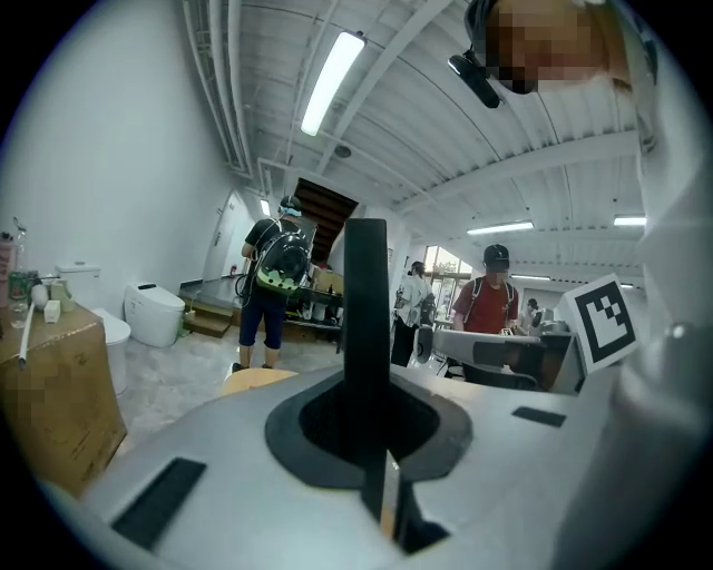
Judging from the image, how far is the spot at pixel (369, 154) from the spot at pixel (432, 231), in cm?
I get 243.5 centimetres.
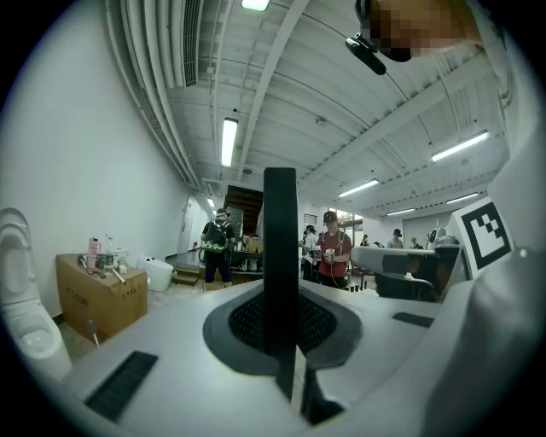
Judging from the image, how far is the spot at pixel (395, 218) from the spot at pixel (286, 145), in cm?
I get 531.8 centimetres.
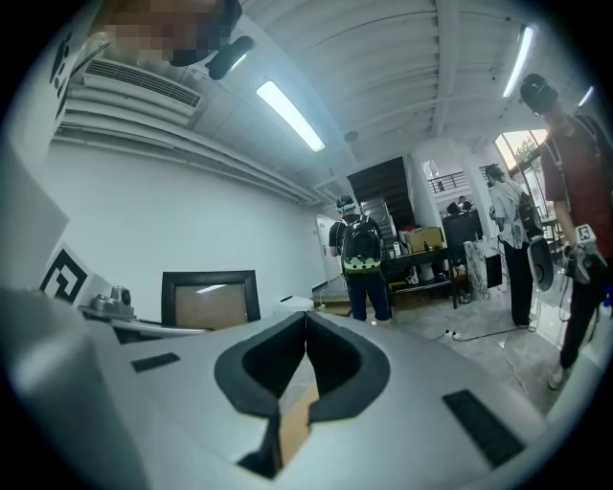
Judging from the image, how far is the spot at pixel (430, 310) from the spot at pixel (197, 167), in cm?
I get 372.2 centimetres.
